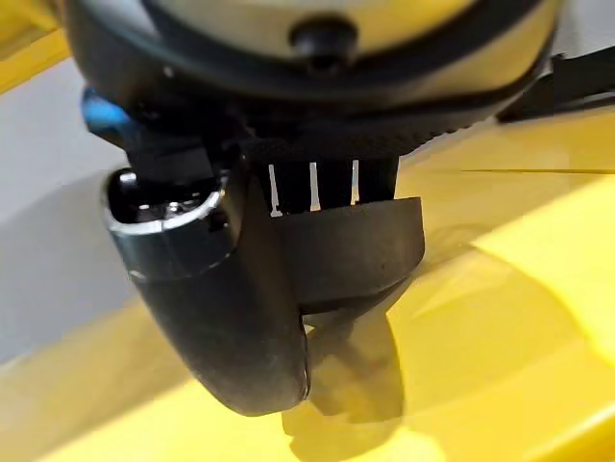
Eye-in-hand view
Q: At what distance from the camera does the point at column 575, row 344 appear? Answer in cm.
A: The depth is 6.9 cm.
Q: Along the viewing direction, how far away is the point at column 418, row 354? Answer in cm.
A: 8.7 cm.
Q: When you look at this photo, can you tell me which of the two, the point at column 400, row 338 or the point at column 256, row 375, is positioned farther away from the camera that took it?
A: It's the point at column 400, row 338.
